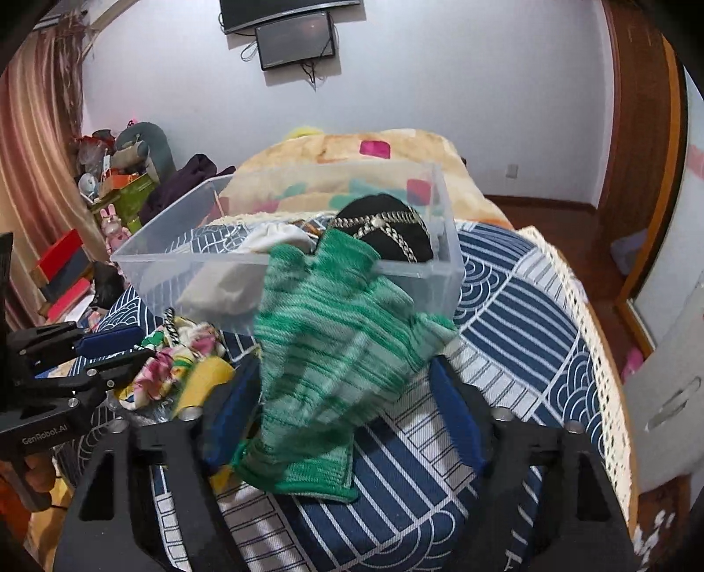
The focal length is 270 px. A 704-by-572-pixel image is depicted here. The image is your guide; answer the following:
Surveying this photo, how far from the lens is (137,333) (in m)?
0.16

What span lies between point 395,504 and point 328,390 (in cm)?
7.1

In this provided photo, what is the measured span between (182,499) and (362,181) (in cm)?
26.3

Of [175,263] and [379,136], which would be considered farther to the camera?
[379,136]

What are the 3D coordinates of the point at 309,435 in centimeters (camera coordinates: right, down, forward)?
(-1.4, 5.7, 9.8)

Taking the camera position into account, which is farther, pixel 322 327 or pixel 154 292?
pixel 154 292

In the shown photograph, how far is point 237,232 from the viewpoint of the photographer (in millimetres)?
305

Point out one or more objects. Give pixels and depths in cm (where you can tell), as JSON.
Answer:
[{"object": "navy wave-patterned quilt", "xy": [518, 299], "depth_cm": 17.0}, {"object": "green-and-white striped knit glove", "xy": [326, 343], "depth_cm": 9.4}, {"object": "clear rectangular plastic bin", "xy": [149, 264]}, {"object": "black chain-trimmed pouch", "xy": [387, 234]}]

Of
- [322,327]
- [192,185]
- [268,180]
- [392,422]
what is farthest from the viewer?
[192,185]

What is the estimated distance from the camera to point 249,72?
1.07m

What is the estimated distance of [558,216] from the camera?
140.4cm

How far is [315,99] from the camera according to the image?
120.2 centimetres

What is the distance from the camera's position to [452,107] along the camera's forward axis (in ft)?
3.85

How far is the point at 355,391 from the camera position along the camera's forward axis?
0.309ft

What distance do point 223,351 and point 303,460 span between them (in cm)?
9.1

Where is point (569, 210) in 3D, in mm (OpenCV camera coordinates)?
(1704, -618, 1463)

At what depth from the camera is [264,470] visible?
9.6 centimetres

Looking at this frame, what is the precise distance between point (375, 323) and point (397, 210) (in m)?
0.10
